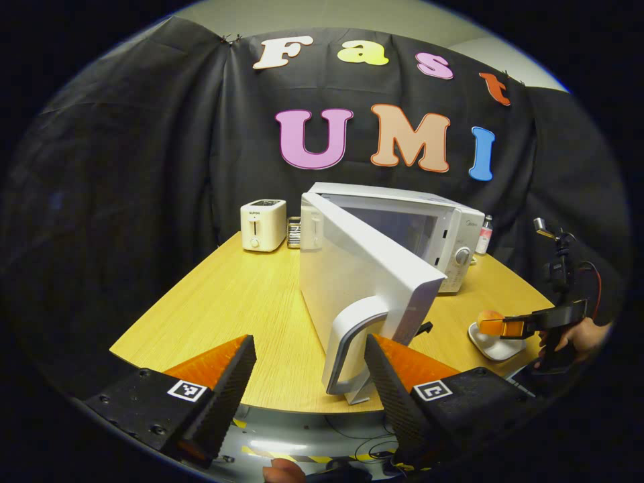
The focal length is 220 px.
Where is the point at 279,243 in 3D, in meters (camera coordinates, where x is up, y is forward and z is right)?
(-0.006, 0.647, -0.131)

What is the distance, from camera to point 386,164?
0.747 metres

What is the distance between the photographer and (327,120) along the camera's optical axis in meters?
0.701

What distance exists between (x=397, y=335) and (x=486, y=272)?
0.690m

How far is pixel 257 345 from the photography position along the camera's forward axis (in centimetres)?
28.7

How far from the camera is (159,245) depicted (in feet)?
1.709

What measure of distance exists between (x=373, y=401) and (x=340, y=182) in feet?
2.520

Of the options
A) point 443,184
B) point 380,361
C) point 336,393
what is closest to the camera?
point 380,361

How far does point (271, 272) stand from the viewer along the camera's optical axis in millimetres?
516

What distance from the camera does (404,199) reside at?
1.296 feet

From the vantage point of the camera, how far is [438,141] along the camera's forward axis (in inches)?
27.05

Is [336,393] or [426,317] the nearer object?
[336,393]

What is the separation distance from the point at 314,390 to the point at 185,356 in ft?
0.655

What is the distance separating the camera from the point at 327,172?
2.551 feet

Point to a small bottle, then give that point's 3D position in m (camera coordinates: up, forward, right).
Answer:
(486, 235), at (0.033, 0.678, 0.662)

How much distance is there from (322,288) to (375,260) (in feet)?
0.477

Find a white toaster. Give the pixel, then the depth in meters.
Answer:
(263, 225), 0.575 meters

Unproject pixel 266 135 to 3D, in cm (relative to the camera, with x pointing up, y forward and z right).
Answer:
(47.6, 72.7, -21.2)

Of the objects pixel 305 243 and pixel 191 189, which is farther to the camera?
pixel 191 189
